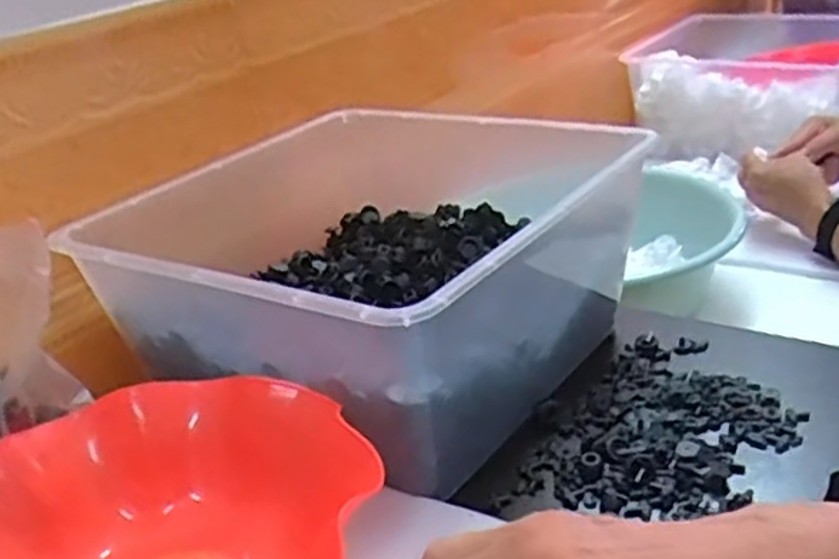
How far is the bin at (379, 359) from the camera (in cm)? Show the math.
Edge pixels: (51, 245), (620, 293)
Real span ≈ 40.0 cm
Span in pixels = sqrt((620 - 51)^2 + (293 - 245)^2) = 571 px
Focal length ≈ 870 px
Depth = focal length * real span / span in pixels = 870 * 40.0 / 571 = 60.9 cm
